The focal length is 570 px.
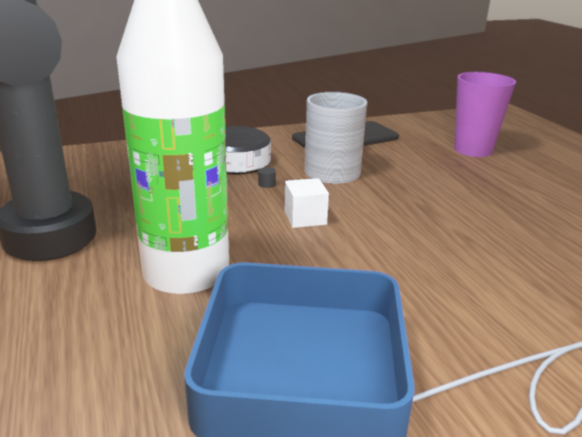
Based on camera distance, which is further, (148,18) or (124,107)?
(124,107)

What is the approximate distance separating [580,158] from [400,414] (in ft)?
1.910

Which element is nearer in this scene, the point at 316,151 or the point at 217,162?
the point at 217,162

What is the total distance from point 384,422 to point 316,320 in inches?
5.03

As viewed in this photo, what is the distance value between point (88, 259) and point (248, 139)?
0.261m

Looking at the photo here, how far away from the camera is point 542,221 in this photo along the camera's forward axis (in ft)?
1.966

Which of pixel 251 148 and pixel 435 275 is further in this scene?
pixel 251 148

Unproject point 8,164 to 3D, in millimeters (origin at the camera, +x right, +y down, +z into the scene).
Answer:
(-240, -46, 482)

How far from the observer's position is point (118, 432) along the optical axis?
343 mm

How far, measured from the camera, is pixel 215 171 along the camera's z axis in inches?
17.25

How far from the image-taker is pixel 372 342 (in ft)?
1.368

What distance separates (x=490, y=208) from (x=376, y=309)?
24.6 cm

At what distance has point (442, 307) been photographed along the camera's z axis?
0.462 meters

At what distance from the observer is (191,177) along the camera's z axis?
1.392 ft

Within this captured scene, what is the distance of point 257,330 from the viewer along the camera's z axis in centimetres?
42.7

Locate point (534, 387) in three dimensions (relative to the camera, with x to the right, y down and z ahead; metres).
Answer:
(0.163, 0.113, 0.380)

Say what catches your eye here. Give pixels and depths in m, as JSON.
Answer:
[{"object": "cup", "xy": [480, 111], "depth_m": 0.724}, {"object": "can", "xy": [246, 149], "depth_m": 0.673}, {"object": "block", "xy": [306, 202], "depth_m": 0.563}, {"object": "tray", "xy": [300, 355], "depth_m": 0.403}]

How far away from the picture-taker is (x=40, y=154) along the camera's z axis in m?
0.480
